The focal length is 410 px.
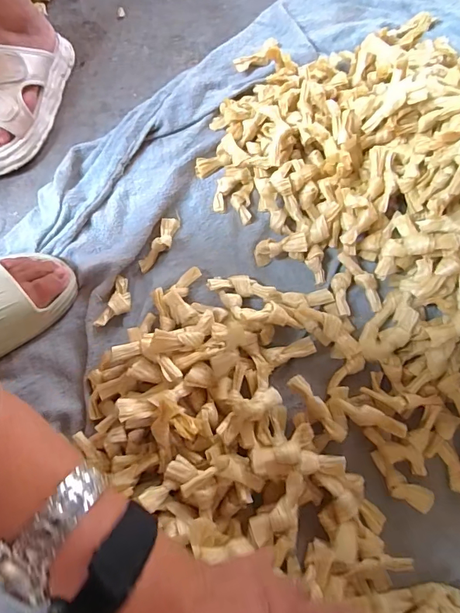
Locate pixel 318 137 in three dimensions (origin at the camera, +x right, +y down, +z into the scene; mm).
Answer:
(105, -199, 485)

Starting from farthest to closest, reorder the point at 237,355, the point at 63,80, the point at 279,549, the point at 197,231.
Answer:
the point at 63,80 → the point at 197,231 → the point at 237,355 → the point at 279,549

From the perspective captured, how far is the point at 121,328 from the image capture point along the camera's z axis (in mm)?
476

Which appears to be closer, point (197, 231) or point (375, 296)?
point (375, 296)

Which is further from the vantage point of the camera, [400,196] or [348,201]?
[400,196]

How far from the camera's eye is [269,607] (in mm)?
241

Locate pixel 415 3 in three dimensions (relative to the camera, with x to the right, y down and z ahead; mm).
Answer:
(290, -473, 642)

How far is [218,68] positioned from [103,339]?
417 mm

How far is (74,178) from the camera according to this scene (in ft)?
1.813

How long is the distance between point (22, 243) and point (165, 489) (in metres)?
0.345

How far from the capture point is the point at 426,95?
44.5 cm

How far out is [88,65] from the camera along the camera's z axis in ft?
2.059

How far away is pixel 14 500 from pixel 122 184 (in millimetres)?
429

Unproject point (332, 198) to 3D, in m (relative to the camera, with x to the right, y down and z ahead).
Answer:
(0.120, -0.127, 0.485)

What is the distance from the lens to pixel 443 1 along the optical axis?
64.1cm

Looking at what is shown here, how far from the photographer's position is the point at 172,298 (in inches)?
18.19

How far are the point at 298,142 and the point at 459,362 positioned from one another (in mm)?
320

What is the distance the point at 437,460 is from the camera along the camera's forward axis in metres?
0.414

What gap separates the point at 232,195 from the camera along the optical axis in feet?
1.697

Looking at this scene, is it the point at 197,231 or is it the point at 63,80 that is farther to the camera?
the point at 63,80

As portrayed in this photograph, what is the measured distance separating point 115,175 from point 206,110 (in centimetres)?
15.6

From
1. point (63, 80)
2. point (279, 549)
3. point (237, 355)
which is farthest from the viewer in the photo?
point (63, 80)

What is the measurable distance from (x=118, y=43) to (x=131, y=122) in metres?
0.188
